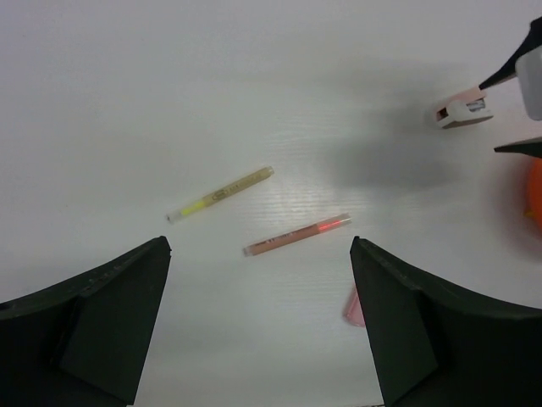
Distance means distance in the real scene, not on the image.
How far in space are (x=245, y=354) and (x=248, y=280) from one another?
0.075m

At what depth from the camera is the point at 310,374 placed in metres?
0.348

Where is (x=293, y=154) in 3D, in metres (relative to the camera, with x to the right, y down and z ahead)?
(0.022, -0.055, 0.371)

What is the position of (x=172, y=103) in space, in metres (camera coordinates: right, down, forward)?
(-0.110, -0.108, 0.357)

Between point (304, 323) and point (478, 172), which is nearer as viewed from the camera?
point (304, 323)

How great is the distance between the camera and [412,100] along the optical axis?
1.320 feet

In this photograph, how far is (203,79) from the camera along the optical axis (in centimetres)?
36.6

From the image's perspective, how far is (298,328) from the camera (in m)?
0.351

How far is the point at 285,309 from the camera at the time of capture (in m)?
0.351

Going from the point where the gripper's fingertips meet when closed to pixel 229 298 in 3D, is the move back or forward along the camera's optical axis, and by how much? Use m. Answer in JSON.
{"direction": "forward", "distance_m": 0.195}

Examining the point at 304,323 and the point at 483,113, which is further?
the point at 483,113

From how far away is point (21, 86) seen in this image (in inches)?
13.25

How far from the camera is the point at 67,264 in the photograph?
0.324 m

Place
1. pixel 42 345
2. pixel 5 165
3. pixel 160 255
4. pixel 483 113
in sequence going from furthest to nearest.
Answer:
pixel 483 113
pixel 5 165
pixel 160 255
pixel 42 345

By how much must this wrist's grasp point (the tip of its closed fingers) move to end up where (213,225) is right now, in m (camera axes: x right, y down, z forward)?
(-0.057, 0.004, 0.200)

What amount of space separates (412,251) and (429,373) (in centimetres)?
32.6

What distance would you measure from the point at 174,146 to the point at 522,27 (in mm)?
479

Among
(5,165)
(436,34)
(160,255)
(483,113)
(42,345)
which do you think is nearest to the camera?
(42,345)

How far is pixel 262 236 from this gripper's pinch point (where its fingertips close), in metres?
0.207

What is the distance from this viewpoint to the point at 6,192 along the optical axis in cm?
32.4

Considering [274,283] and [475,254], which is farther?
[475,254]

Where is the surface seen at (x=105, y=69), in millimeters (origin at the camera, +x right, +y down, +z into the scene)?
(-180, -144, 351)

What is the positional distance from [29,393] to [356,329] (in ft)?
1.113

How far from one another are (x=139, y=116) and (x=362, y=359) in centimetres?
35.3

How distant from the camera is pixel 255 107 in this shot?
0.371 m

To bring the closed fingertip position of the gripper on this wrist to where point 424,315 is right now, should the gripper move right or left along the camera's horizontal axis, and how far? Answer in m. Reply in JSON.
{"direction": "right", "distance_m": 0.043}

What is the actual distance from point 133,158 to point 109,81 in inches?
3.46
